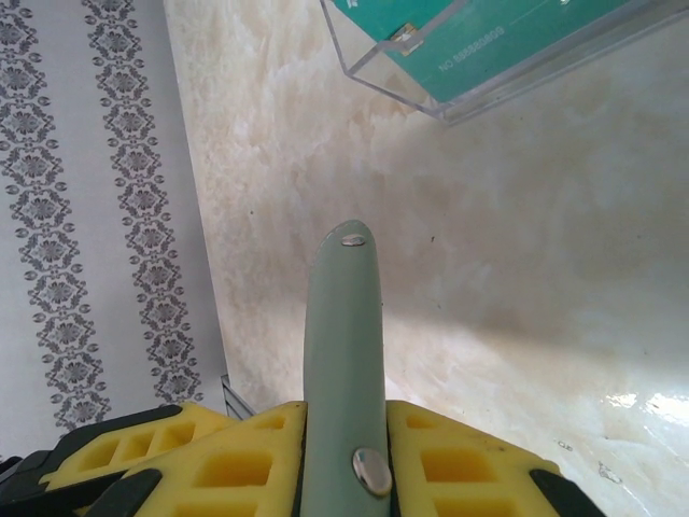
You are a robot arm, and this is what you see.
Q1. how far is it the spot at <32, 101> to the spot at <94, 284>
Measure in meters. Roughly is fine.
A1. 0.26m

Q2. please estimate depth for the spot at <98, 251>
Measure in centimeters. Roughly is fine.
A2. 61cm

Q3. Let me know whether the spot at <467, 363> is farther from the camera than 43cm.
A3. no

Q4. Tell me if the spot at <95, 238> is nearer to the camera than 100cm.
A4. yes

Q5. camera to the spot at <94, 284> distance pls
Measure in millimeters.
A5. 610mm

